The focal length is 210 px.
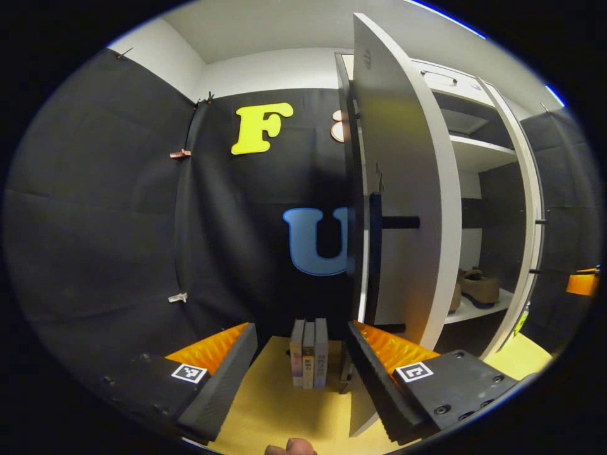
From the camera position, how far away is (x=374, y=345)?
0.096 meters

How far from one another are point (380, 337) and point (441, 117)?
0.166 m

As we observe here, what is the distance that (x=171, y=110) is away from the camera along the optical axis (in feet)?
2.126

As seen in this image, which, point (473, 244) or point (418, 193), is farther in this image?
point (473, 244)

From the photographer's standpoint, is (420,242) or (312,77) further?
(312,77)

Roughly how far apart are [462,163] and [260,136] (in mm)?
853

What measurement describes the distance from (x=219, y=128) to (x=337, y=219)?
2.594 ft

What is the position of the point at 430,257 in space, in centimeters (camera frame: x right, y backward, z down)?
(8.0, -10.8, 2.1)

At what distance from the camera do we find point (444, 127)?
0.088 metres

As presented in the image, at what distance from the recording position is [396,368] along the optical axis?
0.223 feet

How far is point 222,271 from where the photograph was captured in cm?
87.3

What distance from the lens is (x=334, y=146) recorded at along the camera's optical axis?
855mm

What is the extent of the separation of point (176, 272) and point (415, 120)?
965 mm

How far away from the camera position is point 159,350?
1.702 ft

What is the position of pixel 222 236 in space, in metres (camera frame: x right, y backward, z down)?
(-0.371, -0.871, 0.043)

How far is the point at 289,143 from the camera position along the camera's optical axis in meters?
0.869

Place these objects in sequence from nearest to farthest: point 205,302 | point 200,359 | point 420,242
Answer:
point 200,359 → point 420,242 → point 205,302
